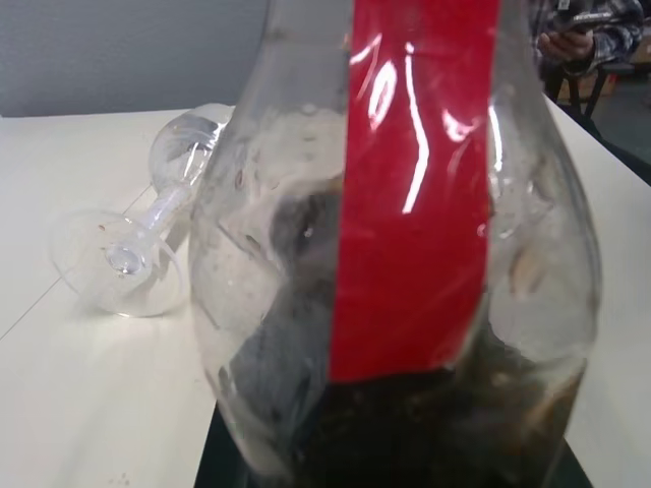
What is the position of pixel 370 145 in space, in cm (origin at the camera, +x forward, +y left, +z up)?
(9.1, -1.0, 2.2)

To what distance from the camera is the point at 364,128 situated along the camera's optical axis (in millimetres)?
90

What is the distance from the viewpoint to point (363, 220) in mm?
83

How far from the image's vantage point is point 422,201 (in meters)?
0.09

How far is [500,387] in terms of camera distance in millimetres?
86

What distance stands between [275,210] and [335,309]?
1.78 inches

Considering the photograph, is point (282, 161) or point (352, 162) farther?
point (282, 161)

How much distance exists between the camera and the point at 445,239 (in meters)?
0.09

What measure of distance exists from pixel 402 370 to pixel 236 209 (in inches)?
3.06

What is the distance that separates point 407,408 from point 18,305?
290mm

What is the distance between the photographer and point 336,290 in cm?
7.9

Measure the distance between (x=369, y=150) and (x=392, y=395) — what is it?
0.174 feet

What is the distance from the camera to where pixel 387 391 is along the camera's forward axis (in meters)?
0.06

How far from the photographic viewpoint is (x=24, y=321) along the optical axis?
24.6 centimetres

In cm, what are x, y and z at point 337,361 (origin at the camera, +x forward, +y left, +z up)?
(7.1, -0.2, -2.1)

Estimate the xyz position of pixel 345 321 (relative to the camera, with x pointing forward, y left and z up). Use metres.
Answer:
(0.075, -0.003, -0.014)

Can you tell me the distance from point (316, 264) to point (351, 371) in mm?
25

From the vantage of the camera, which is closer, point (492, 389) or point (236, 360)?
point (492, 389)

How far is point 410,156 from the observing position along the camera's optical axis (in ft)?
0.30
